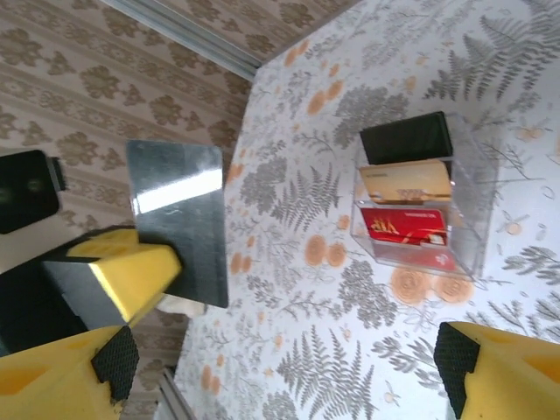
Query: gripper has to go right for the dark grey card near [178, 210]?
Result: no
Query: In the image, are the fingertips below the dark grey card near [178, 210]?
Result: yes
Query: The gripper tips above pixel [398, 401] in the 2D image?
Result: yes
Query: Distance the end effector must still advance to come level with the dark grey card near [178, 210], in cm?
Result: 8.2
